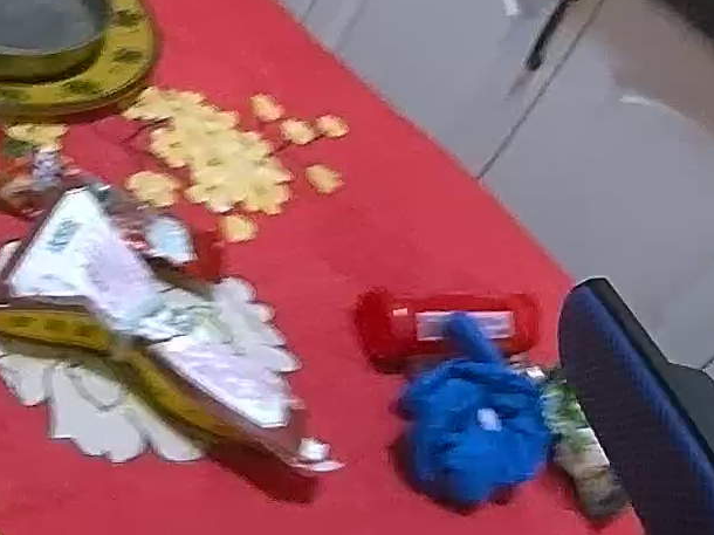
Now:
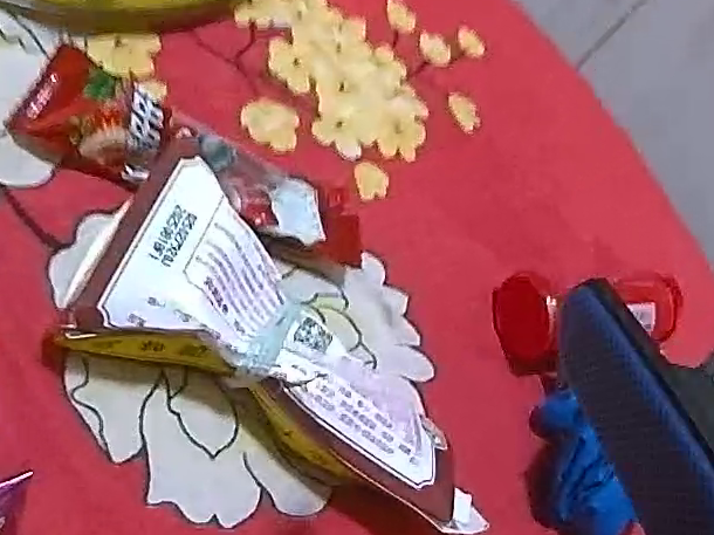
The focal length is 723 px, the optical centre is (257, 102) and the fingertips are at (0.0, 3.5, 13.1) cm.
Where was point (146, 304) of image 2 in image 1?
[43, 279]
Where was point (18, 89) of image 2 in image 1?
out of view
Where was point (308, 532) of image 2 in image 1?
[187, 473]
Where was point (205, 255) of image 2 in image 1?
[86, 248]
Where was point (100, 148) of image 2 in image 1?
[14, 192]
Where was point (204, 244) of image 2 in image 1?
[85, 240]
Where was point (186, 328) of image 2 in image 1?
[71, 296]
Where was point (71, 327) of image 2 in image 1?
out of view
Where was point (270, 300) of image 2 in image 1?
[142, 290]
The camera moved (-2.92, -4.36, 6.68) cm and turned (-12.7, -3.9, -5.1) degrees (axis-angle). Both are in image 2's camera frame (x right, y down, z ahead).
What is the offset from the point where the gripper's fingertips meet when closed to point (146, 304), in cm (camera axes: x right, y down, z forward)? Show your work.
Match in image 1: (43, 279)
Lens distortion: noticeable, but triangulation still works here
With the camera's turn undone = (43, 279) rotated by (12.7, 3.9, 5.1) degrees = (93, 97)
Shift in y = 97 - 304 = -207 px
Pixels from centre = 97 - 102 = -5 px
Depth = (focal length * move down - pixels from centre * move ahead) / shift = (723 * (-4.36) - (-5) * 6.68) / (-207) = (-3152.28 - (-33.4)) / (-207) = -3118.88 / (-207) = 15.1 cm
Right of the camera ~ -2.4 cm
Down from the camera ~ 4.4 cm
Offset = (right, down, depth) - fingertips = (-2.4, 4.4, 15.1) - (0.0, 3.5, 13.1) = (-2.4, 0.9, 2.0) cm
Would closing now pinch that exact spot? no
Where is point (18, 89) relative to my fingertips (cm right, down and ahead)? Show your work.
Match in image 1: out of view, so can't triangulate
Depth ~ 20.1 cm
Right of the camera ~ -6.9 cm
Down from the camera ~ -0.4 cm
Offset = (right, down, depth) - fingertips = (-6.9, -0.4, 20.1) - (0.0, 3.5, 13.1) = (-6.9, -3.9, 7.0) cm
Would closing now pinch that exact spot? no
